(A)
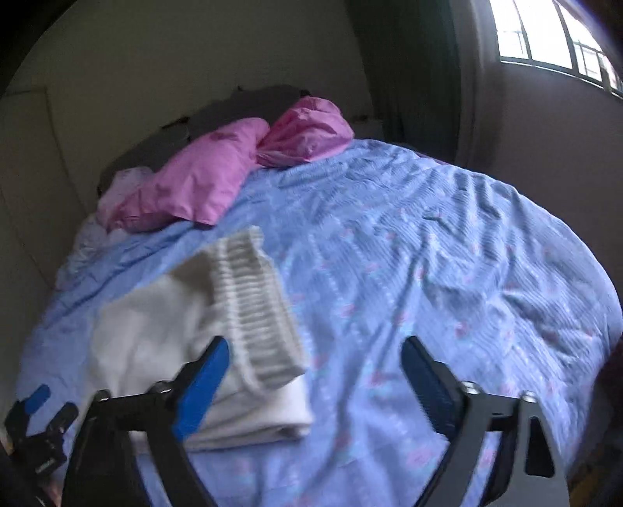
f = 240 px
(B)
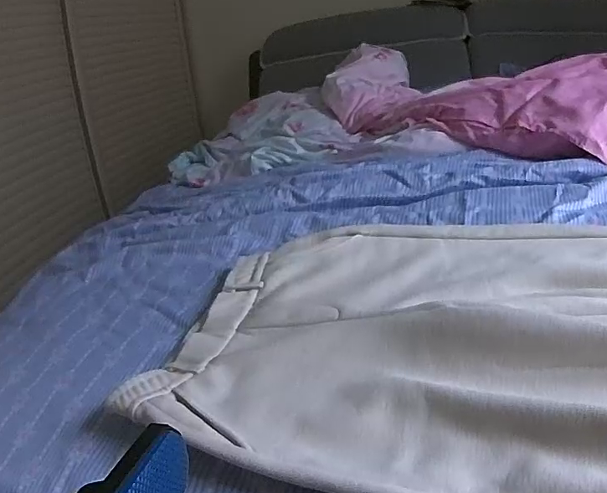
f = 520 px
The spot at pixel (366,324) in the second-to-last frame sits 24 cm from the camera.
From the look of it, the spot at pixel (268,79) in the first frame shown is 145 cm from the camera.
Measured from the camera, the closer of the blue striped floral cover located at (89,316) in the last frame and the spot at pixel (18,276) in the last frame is the blue striped floral cover located at (89,316) in the last frame.
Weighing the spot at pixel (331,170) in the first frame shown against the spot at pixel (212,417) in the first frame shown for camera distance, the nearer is the spot at pixel (212,417) in the first frame shown.
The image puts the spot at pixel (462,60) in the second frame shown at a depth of 190 cm.
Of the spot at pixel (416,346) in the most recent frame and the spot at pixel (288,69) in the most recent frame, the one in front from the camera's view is the spot at pixel (416,346) in the most recent frame.
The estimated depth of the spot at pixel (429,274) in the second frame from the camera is 56 cm.
